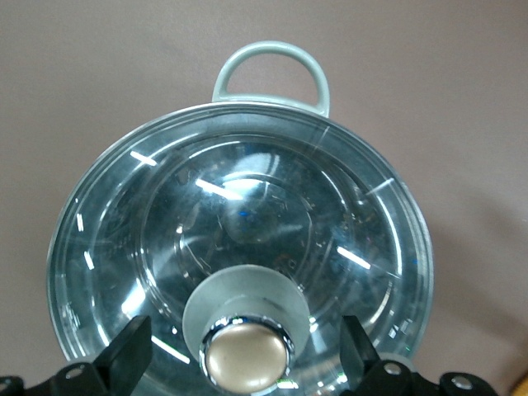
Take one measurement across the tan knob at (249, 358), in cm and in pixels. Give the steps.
Real size ≈ 3.9 cm
Endpoints: (206, 347), (285, 368)
Apparent size = √((285 − 206)² + (368 − 347)²) = 82 px
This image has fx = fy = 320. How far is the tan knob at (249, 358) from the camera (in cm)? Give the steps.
Distance = focal length × real size ÷ apparent size = 320 × 3.9 ÷ 82 = 15.2 cm
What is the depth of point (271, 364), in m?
0.148
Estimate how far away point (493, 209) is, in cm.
34.4
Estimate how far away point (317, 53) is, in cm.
30.0
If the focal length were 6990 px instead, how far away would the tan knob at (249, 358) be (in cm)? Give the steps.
Distance = focal length × real size ÷ apparent size = 6990 × 3.9 ÷ 82 = 332.5 cm
